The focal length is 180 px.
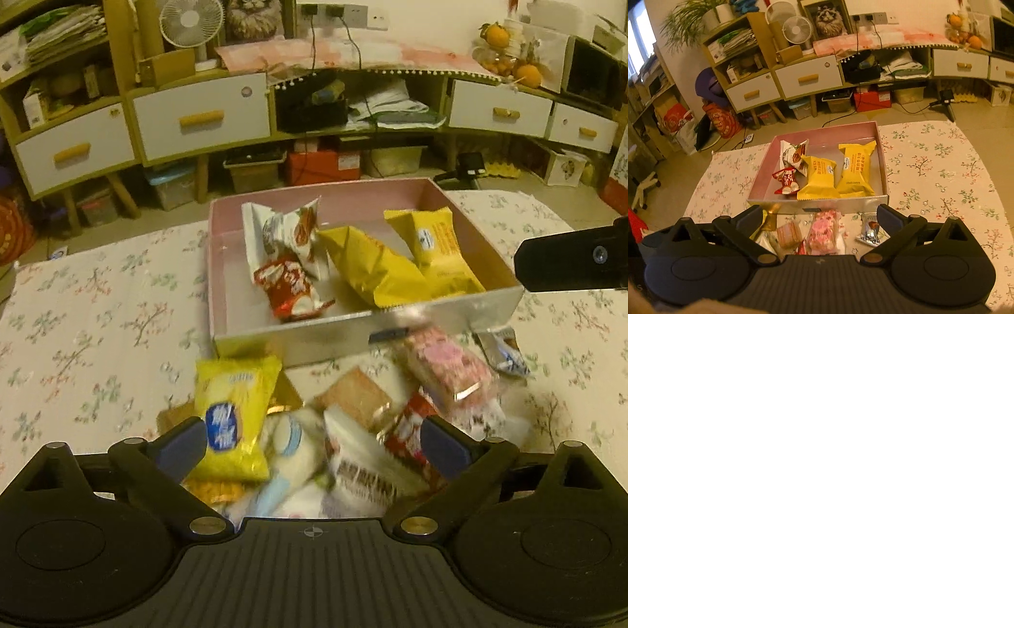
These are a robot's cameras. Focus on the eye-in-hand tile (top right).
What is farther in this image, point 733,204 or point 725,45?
point 725,45

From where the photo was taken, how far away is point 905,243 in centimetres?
6.3

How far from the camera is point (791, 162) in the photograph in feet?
1.19

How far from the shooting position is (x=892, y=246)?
63mm

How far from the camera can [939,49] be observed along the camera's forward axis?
668 millimetres

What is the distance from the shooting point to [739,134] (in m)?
1.34

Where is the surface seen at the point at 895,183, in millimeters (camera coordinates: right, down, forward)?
(139, 35, 307)

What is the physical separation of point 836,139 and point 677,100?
1.97m

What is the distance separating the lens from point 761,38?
0.81 metres

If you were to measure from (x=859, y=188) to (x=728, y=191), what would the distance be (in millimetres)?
335

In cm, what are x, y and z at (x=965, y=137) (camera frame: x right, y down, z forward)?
(35.3, -6.7, 32.4)

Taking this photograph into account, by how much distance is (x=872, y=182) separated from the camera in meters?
0.32

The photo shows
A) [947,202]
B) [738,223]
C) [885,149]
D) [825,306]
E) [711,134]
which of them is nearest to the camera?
[825,306]

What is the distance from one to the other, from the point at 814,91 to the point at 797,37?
0.37m

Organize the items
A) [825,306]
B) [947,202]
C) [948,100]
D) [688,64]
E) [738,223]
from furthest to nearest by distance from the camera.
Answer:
[688,64] > [948,100] > [947,202] > [738,223] > [825,306]

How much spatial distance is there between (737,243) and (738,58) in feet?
4.32

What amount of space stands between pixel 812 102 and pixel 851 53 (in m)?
0.41

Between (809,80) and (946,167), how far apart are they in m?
0.89

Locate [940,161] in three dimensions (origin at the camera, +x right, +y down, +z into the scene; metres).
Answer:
(0.246, -0.006, 0.306)

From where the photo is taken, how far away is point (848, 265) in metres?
0.05

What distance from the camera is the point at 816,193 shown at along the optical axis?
280mm

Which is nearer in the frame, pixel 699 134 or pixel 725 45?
pixel 725 45

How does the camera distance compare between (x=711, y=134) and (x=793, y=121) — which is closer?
(x=793, y=121)
